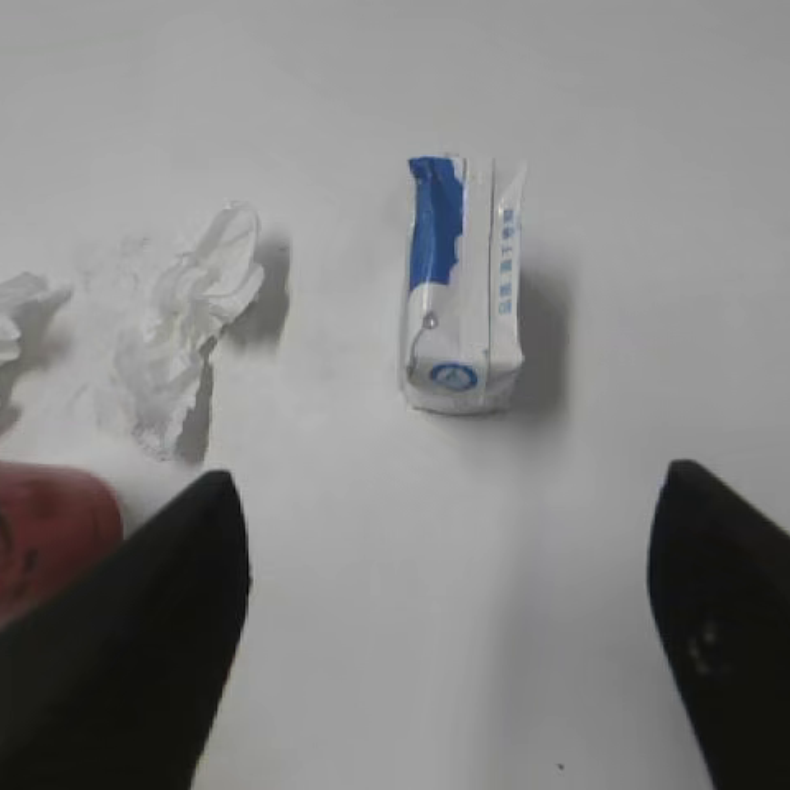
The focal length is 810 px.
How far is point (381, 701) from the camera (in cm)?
30.2
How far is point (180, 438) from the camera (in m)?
0.317
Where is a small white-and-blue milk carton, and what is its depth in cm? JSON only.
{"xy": [461, 282], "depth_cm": 22.6}
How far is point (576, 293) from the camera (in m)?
0.331
